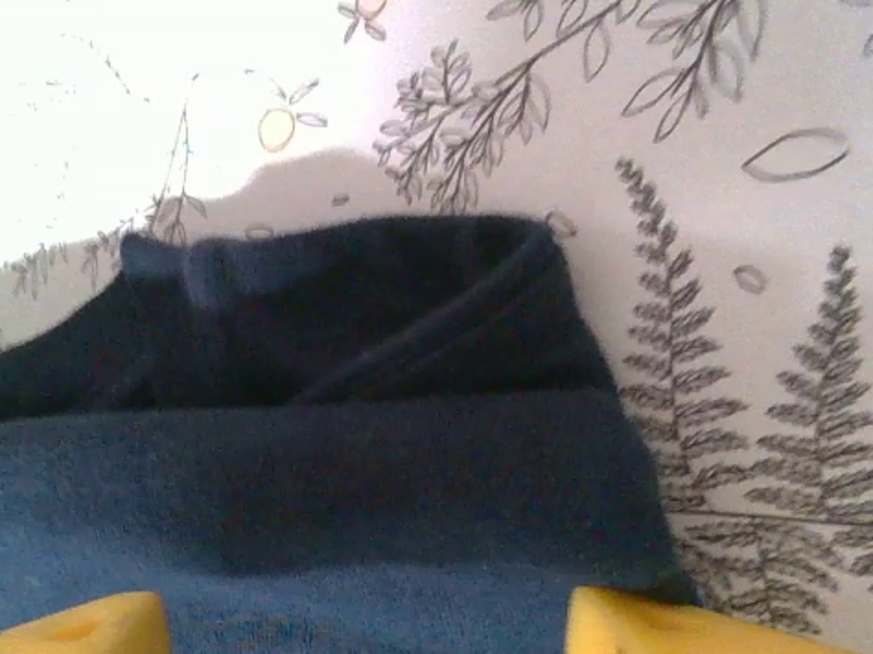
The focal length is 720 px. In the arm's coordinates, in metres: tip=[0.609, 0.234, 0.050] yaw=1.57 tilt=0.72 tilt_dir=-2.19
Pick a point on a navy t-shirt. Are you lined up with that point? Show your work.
Navy t-shirt: pixel (374, 461)
Where the gripper would land, going straight down: (440, 577)
Gap right in the image ≈ -0.011 m
Gap up in the image ≈ 0.016 m
Image right, in the arm's axes = (cos(yaw), sin(yaw)) = (cos(1.57), sin(1.57)) = (0.001, 1.000)
Image up, in the arm's axes = (-sin(yaw), cos(yaw)) = (-1.000, 0.001)
Move = gap right × image right + gap up × image up = -0.011 × (0.001, 1.000) + 0.016 × (-1.000, 0.001) = (-0.016, -0.011) m
Goal = tip + move = (0.609, 0.234) + (-0.016, -0.011) = (0.593, 0.223) m
Length of the move = √((-0.016)² + (-0.011)²) = 0.019 m
Lined up (within 0.02 m)? 0.019 < 0.02, so yes
